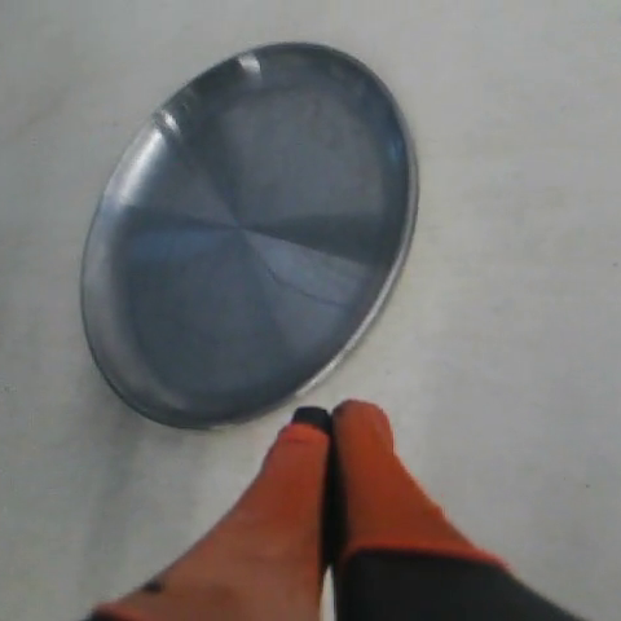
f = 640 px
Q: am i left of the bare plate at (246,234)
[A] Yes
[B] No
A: [B] No
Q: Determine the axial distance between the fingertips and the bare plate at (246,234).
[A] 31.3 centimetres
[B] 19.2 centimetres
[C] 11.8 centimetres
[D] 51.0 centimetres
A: [A] 31.3 centimetres
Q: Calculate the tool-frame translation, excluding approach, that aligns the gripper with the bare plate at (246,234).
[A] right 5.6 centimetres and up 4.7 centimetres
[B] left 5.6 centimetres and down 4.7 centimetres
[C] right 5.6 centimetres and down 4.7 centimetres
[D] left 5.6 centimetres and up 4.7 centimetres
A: [B] left 5.6 centimetres and down 4.7 centimetres
